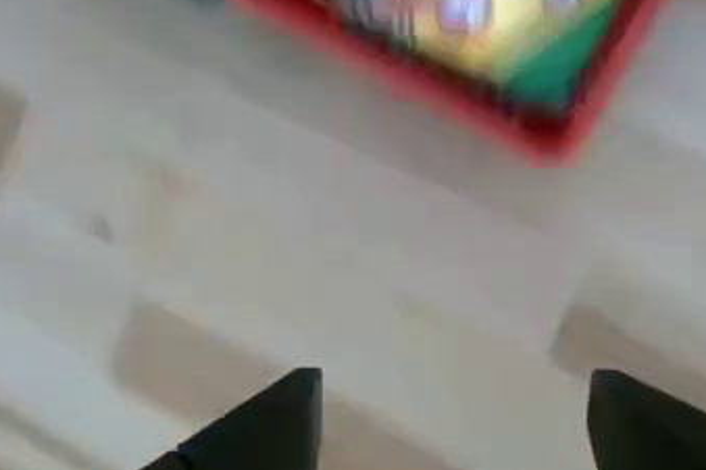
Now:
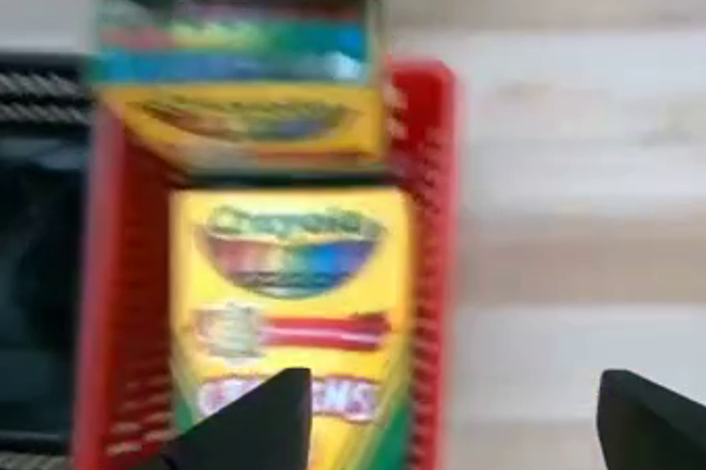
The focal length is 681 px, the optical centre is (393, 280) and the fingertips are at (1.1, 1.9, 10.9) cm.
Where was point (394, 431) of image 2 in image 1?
[583, 30]
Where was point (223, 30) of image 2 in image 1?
out of view
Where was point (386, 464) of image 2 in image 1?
[558, 62]
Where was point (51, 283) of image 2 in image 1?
out of view
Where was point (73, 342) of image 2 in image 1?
out of view
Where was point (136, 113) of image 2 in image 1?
out of view
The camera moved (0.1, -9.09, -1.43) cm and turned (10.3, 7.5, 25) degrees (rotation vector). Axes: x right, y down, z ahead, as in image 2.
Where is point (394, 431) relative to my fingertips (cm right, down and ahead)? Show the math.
Match in image 1: (583, 30)
Lens distortion: small
Corrected for the turn = (583, 30) rotated by (-10.3, -7.5, -25) degrees = (396, 128)
Shift in y = 128 - 431 = -303 px
Pixels from centre = 128 - 280 = -152 px
Depth = (focal length × move down - pixels from centre × move ahead) / shift = (681 × (-9.09) - (-152) × (-1.43)) / (-303) = (-6190.29 - 217.36) / (-303) = -6407.65 / (-303) = 21.1 cm
Right of the camera = (x - centre x) × depth / focal length = (394 - 393) × 21.1 / 681 = 0.0 cm
Down from the camera = (y - centre y) × depth / focal length = (431 - 280) × 21.1 / 681 = 4.7 cm
From the fingertips = (right, down, depth) - fingertips = (0.0, 4.7, 21.1) - (1.1, 1.9, 10.9) = (-1.1, 2.8, 10.2) cm
If I closed now, would that point be between the fingertips? no
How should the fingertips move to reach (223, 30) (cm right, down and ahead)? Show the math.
Match in image 1: out of view, so can't triangulate
Depth ≈ 16.9 cm
Right of the camera = (x - centre x) × depth / focal length = (223 - 393) × 16.9 / 681 = -4.2 cm
Down from the camera = (y - centre y) × depth / focal length = (30 - 280) × 16.9 / 681 = -6.2 cm
From the fingertips = (right, down, depth) - fingertips = (-4.2, -6.2, 16.9) - (1.1, 1.9, 10.9) = (-5.3, -8.1, 6.0) cm
If I closed now, would that point be between the fingertips? no
